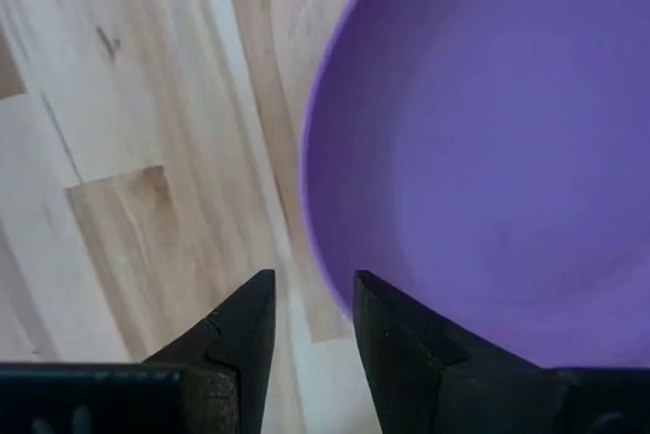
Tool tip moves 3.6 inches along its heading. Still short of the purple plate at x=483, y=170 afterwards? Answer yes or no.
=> no
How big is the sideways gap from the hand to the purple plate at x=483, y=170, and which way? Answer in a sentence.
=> The lateral offset of the purple plate at x=483, y=170 from the gripper fingertips is 78 millimetres right.
